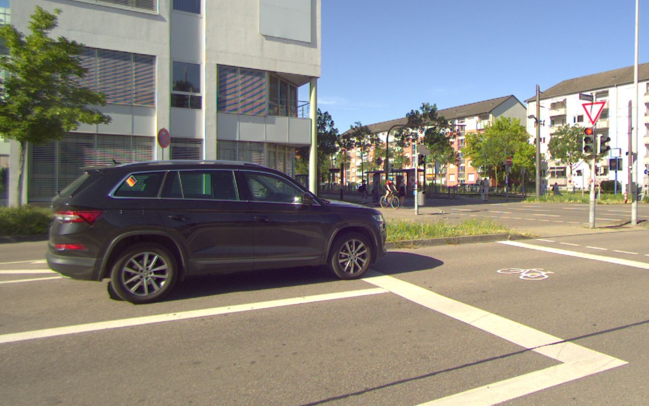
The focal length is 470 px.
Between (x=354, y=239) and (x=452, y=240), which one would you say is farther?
(x=452, y=240)

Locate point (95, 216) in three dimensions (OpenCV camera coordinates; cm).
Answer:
(-262, 15, 577)

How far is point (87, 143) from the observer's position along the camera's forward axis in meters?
21.1

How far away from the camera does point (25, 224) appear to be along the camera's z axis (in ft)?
43.9

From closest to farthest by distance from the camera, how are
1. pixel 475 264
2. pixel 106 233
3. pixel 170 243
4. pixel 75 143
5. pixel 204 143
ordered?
pixel 106 233 → pixel 170 243 → pixel 475 264 → pixel 75 143 → pixel 204 143

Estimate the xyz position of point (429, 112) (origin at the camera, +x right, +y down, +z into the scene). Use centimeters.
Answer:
(1026, -851, 4450)

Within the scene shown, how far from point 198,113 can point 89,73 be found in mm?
4559

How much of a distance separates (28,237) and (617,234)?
15397 millimetres

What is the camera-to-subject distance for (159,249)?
231 inches

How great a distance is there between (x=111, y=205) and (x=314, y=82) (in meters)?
20.5

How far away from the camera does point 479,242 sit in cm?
1054

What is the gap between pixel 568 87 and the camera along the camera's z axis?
68.3 m

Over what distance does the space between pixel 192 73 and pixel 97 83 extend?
19.2 feet

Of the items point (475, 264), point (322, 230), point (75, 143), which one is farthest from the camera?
point (75, 143)

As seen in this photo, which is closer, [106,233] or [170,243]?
[106,233]

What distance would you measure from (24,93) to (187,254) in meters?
13.7

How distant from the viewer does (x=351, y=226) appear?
7.28 metres

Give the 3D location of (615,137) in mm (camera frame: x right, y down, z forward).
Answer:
(41027, -8865, 61676)

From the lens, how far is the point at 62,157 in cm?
2179

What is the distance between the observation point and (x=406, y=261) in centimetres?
807

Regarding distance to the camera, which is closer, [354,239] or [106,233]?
[106,233]

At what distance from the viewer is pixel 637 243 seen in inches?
401

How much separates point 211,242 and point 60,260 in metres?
1.59
